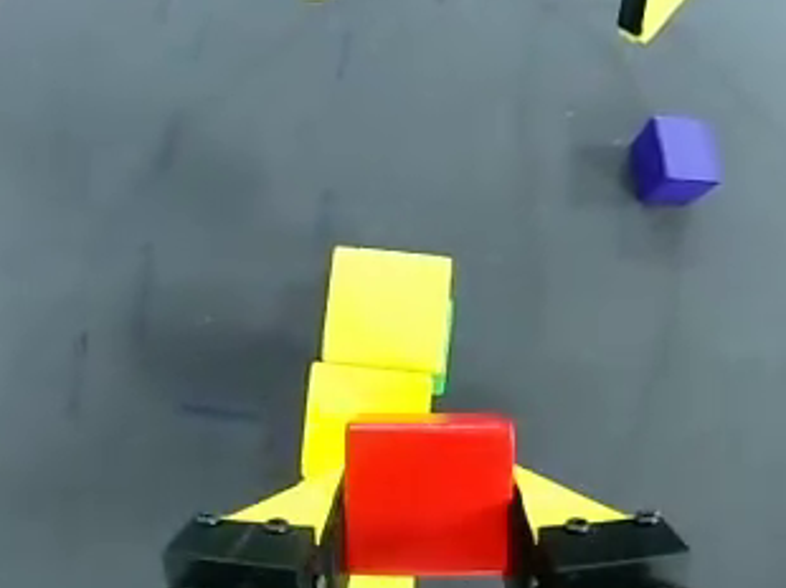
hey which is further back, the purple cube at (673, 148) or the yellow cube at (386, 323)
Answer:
the purple cube
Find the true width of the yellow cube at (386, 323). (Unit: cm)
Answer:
3.2cm
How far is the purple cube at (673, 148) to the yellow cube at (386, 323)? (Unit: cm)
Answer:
15.6cm
